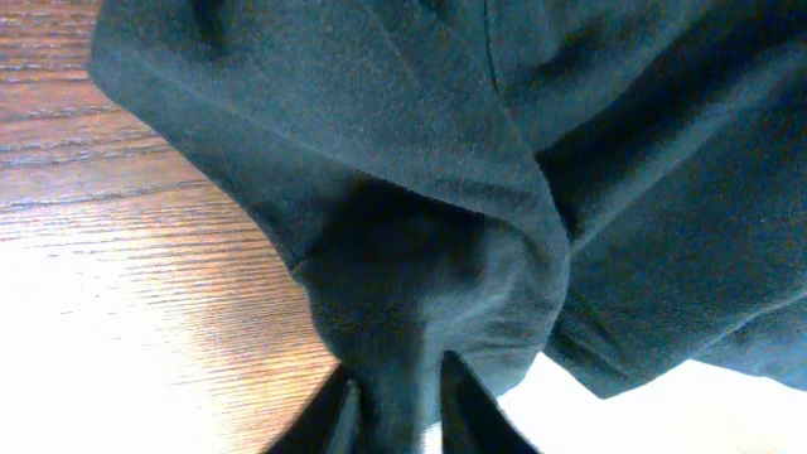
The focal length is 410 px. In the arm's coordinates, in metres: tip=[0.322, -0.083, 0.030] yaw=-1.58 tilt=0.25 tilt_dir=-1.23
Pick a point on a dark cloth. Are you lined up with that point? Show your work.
Dark cloth: pixel (511, 168)
Spot straight below the gripper: (392, 345)
Gap right in the image ~ 0.035 m
Gap up in the image ~ 0.042 m
Image right, in the arm's axes = (cos(yaw), sin(yaw)) = (cos(-1.58), sin(-1.58)) = (-0.009, -1.000)
Image up, in the arm's axes = (-sin(yaw), cos(yaw)) = (1.000, -0.009)
Move = gap right * image right + gap up * image up = 0.035 * (-0.009, -1.000) + 0.042 * (1.000, -0.009) = (0.042, -0.035) m
New position = tip + move = (0.322, -0.083) + (0.042, -0.035) = (0.364, -0.118) m
Length of the move = sqrt(0.042**2 + (-0.035)**2) = 0.055 m
Lined up (within 0.02 m)? 0.055 >= 0.02, so no
